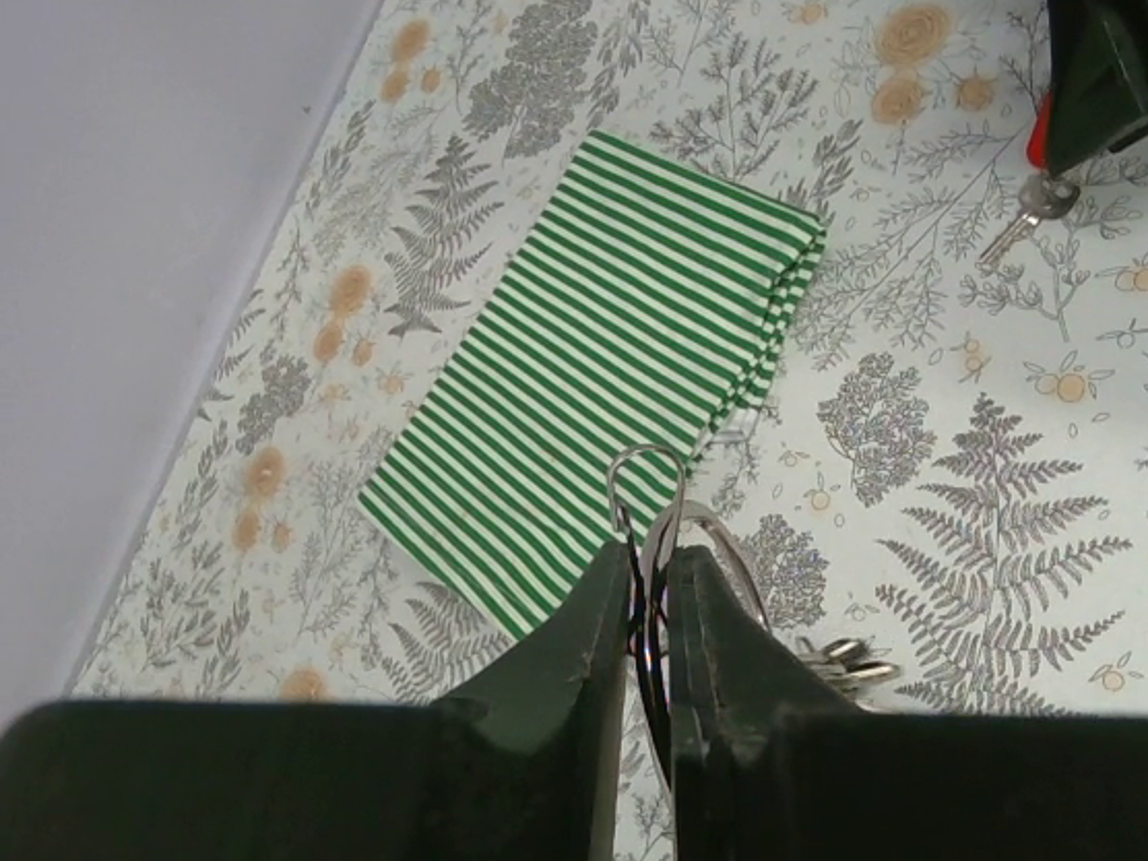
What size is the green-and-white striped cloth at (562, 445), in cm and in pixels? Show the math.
Actual size ≈ 26.1 cm
Edges: (467, 597), (727, 185)
Size in pixels = sqrt((727 - 467)^2 + (597 - 185)^2) = 487 px
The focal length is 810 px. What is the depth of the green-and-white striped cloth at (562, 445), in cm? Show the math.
Depth = focal length * actual size / size in pixels = 810 * 26.1 / 487 = 43.4 cm
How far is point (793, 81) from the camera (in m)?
0.460
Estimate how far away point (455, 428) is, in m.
0.492
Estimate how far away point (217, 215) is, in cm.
63.6
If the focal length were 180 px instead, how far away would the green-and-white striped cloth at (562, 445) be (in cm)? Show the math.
Depth = focal length * actual size / size in pixels = 180 * 26.1 / 487 = 9.6 cm
